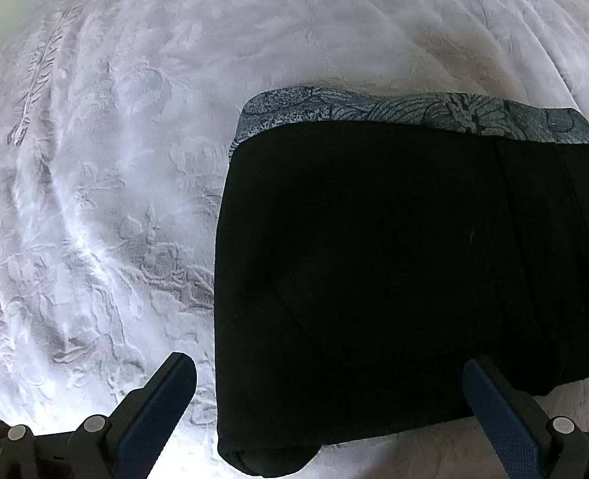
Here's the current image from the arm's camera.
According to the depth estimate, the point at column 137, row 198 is 0.227m from the camera.
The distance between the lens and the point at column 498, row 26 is 0.220m.
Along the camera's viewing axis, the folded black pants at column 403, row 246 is 0.139m out.
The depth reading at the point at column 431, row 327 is 0.128m.
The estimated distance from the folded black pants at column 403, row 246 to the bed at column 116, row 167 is 0.232m.
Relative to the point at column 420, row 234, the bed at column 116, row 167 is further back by 0.097m.
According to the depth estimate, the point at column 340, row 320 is 0.130m from the camera.
